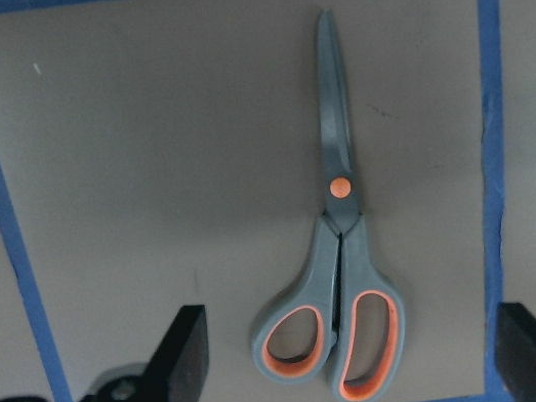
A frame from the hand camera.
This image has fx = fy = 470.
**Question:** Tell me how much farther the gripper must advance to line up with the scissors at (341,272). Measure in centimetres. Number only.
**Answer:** 6.5

